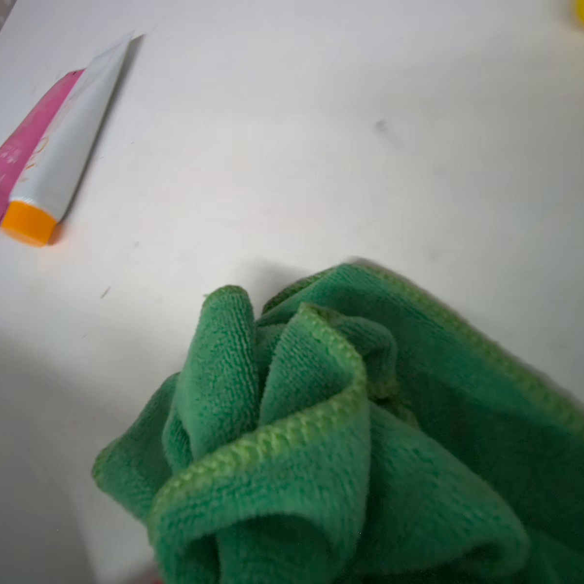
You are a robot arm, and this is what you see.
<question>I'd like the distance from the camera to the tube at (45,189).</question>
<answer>approximately 0.192 meters</answer>
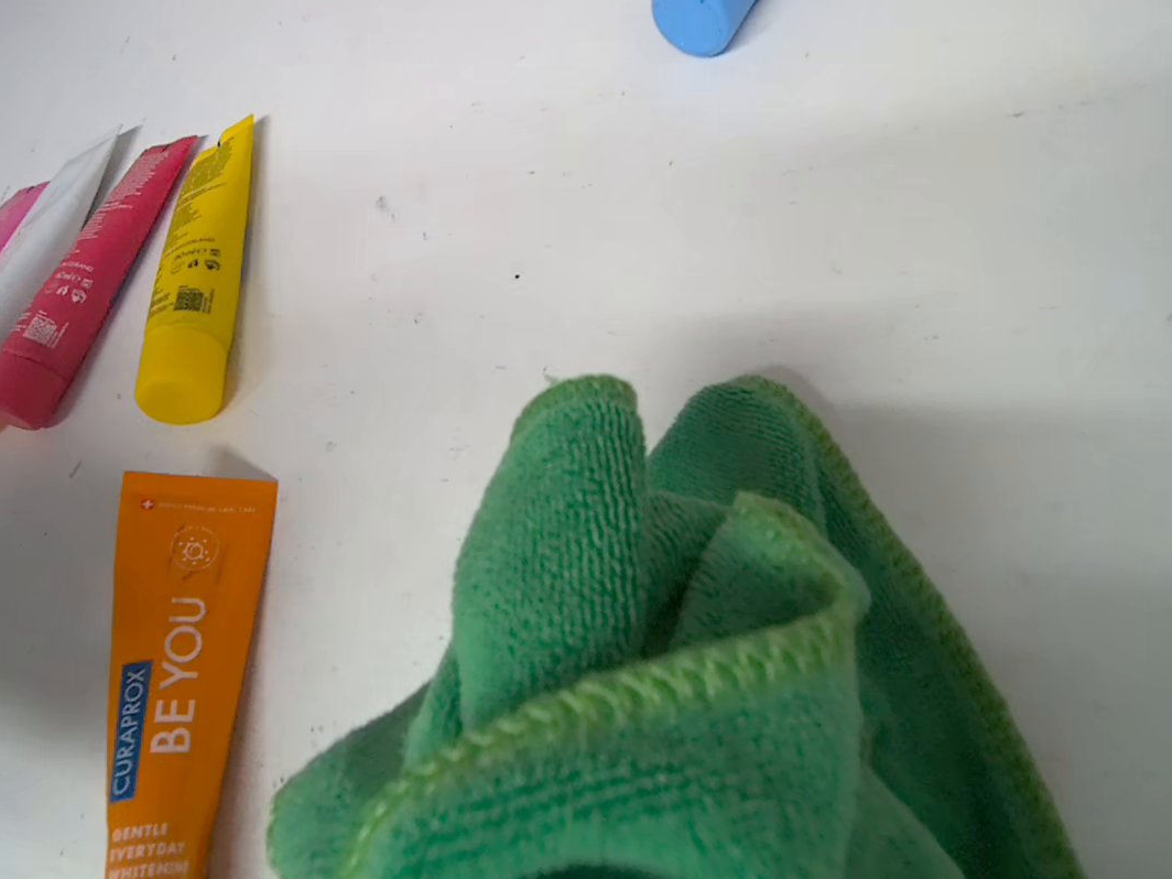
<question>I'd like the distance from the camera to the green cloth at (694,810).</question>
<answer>approximately 0.061 meters</answer>
